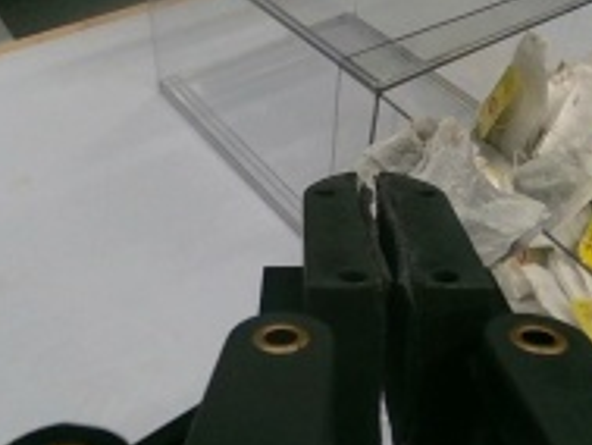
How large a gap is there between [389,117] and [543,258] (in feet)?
0.287

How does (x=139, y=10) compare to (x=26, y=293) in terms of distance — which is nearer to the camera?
(x=26, y=293)

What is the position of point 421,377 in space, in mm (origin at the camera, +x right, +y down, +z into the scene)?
(15, 18, 80)

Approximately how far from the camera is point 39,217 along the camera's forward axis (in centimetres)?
33.8

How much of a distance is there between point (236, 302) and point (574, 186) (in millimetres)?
150

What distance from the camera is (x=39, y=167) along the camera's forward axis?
36.3cm

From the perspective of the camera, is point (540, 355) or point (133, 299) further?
point (133, 299)

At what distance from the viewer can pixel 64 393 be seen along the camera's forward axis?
274mm

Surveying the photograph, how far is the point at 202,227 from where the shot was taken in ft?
1.108

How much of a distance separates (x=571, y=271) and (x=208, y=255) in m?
0.161

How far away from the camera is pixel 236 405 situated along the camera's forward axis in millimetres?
63

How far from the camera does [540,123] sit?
295 millimetres

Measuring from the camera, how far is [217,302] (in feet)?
1.004

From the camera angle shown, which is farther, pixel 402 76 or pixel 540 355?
pixel 402 76

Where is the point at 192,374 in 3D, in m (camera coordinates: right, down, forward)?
(-0.042, 0.062, 0.281)

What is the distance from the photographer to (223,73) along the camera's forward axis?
0.333m

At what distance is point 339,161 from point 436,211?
186 millimetres

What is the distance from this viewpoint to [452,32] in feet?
0.861

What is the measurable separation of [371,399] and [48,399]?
0.223 m

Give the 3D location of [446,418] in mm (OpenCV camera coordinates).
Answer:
(18, 23, 82)

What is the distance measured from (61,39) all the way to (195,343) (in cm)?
26.2

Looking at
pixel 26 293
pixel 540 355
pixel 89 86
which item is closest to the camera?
pixel 540 355

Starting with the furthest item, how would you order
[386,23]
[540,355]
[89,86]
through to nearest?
[386,23] → [89,86] → [540,355]
